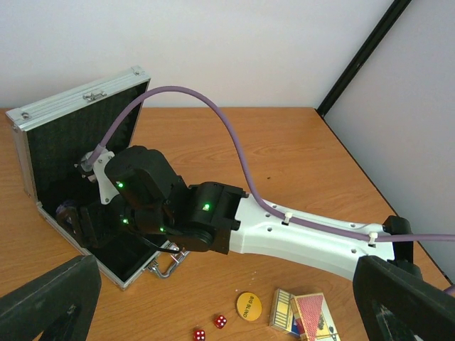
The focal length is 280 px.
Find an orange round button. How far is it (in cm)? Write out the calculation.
Location: (249, 303)
Opposite edges: (249, 292), (249, 320)
Size in the image = 320 - 292 = 28 px
Actual size ≈ 4.7 cm
Distance from the camera = focal length × actual size / size in the image = 280 × 4.7 / 28 = 47.0 cm
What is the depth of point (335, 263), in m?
0.307
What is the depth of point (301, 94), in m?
0.962
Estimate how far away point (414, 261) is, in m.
0.702
